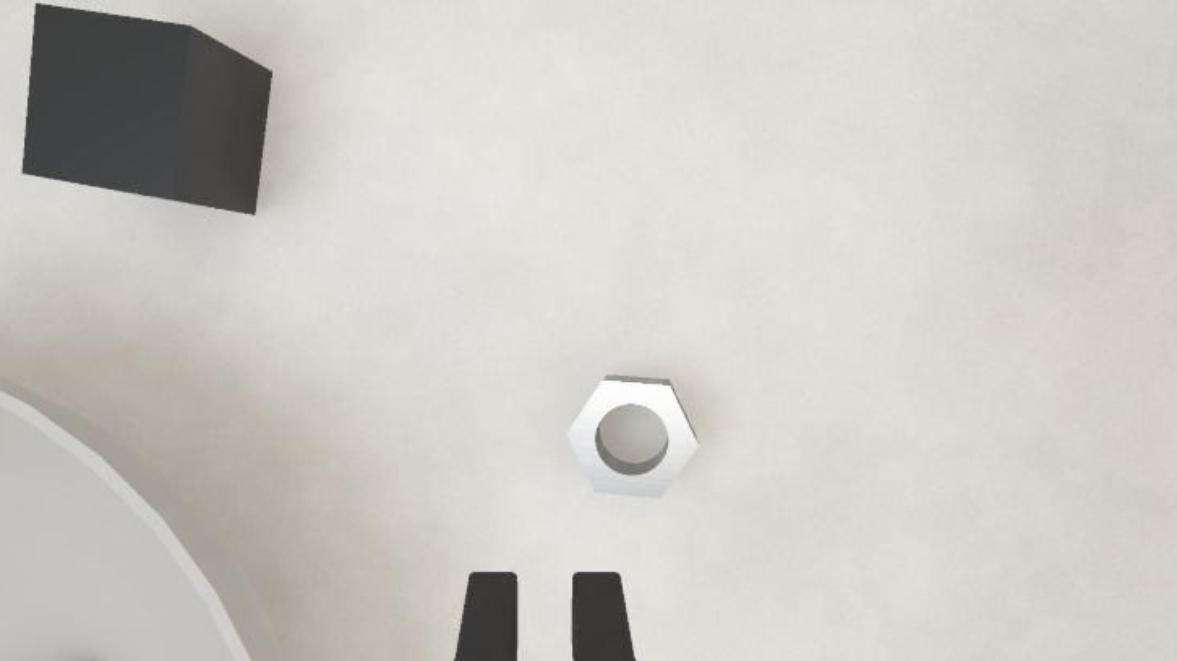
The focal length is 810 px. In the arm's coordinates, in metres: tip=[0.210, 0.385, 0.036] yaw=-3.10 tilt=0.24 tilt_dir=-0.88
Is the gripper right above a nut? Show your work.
Nut: at (618, 470)
Going straight down, the gripper lands at: (587, 492)
Gap right in the picture ≈ 0.008 m
Gap up in the picture ≈ 0.008 m
Picture right, in the arm's axes = (cos(yaw), sin(yaw)) = (cos(-3.10), sin(-3.10)) = (-0.999, -0.042)
Picture up, in the arm's axes = (-sin(yaw), cos(yaw)) = (0.042, -0.999)
Move = gap right · picture right + gap up · picture up = 0.008 · (-0.999, -0.042) + 0.008 · (0.042, -0.999) = (-0.008, -0.008) m
New position = tip + move = (0.210, 0.385) + (-0.008, -0.008) = (0.202, 0.377) m
Length of the move = √((-0.008)² + (-0.008)²) = 0.011 m
Lined up (within 0.02 m)? 0.011 < 0.02, so yes
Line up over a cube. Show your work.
Cube: at (145, 109)
Going straight down, the gripper lands at: (587, 492)
Gap right in the picture ≈ -0.089 m
Gap up in the picture ≈ 0.086 m
Picture right, in the arm's axes = (cos(yaw), sin(yaw)) = (cos(-3.10), sin(-3.10)) = (-0.999, -0.042)
Picture up, in the arm's axes = (-sin(yaw), cos(yaw)) = (0.042, -0.999)
Move = gap right · picture right + gap up · picture up = -0.089 · (-0.999, -0.042) + 0.086 · (0.042, -0.999) = (0.093, -0.082) m
New position = tip + move = (0.210, 0.385) + (0.093, -0.082) = (0.303, 0.303) m
Length of the move = √(0.093² + (-0.082)²) = 0.124 m
Already lined up (within 0.02 m)? 0.124 ≥ 0.02, so no
